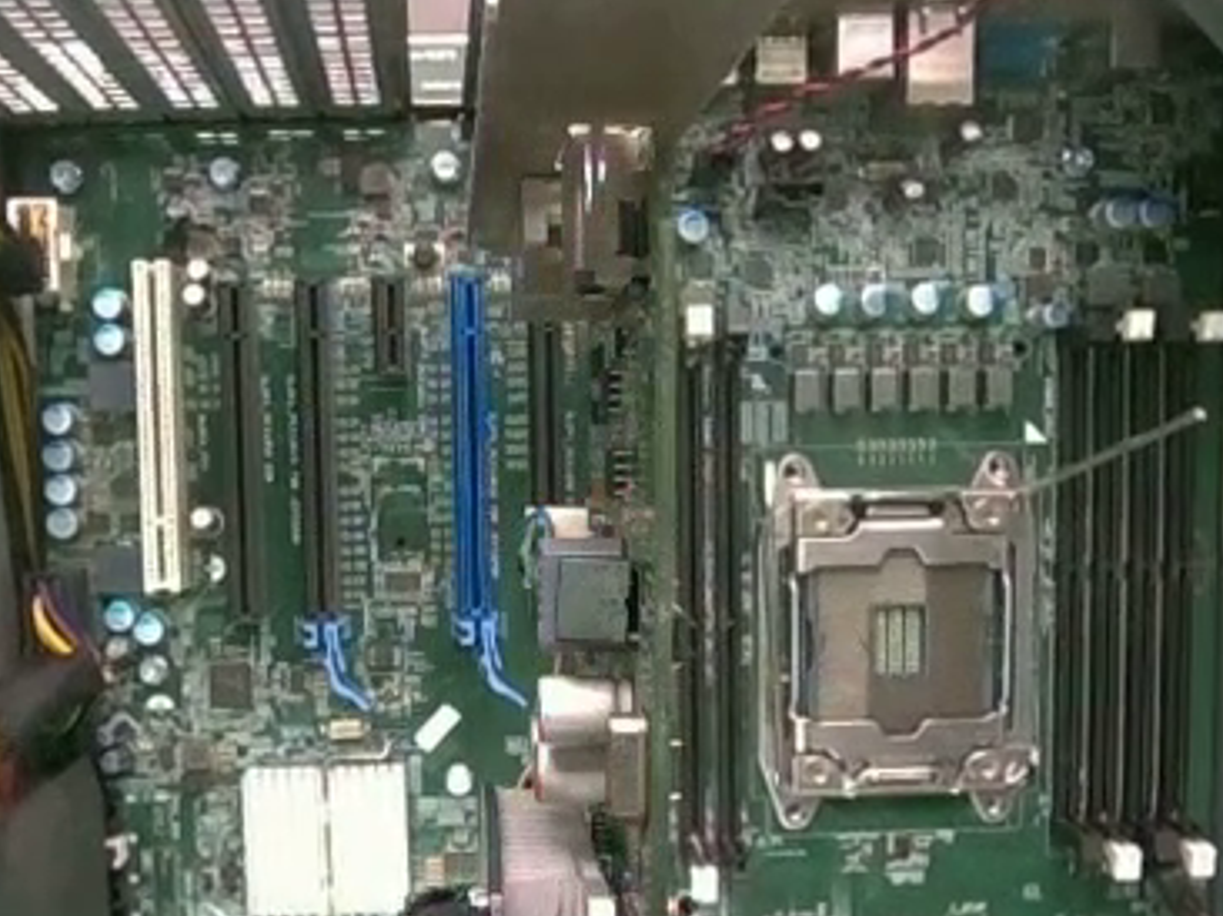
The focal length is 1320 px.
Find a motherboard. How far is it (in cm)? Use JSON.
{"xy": [385, 519], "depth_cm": 35.5}
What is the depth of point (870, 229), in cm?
35.3
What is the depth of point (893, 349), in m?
0.35
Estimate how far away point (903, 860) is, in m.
0.37
